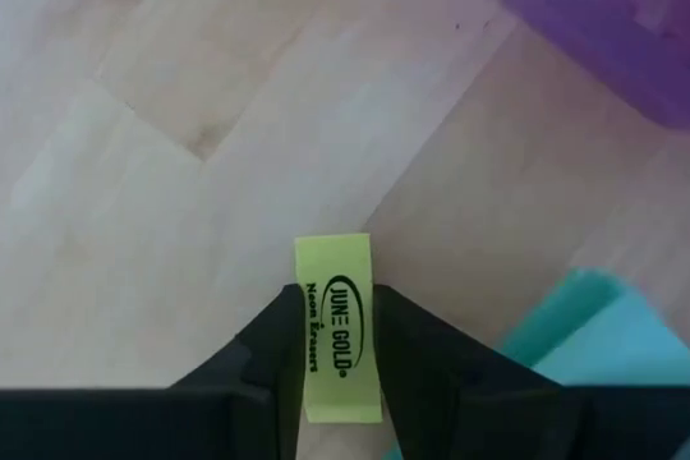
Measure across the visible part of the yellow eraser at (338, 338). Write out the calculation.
Physical size ~ 4.7 cm
Endpoints: (332, 236), (343, 421)
Size in pixels = sqrt((343 - 332)**2 + (421 - 236)**2) = 185 px
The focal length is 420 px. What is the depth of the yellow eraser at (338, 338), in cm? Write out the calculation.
Depth = focal length * physical size / size in pixels = 420 * 4.7 / 185 = 10.7 cm
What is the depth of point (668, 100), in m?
0.098
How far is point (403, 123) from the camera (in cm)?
11.1
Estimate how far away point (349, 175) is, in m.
0.113
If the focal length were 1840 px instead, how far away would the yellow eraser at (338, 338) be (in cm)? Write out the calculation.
Depth = focal length * physical size / size in pixels = 1840 * 4.7 / 185 = 46.7 cm
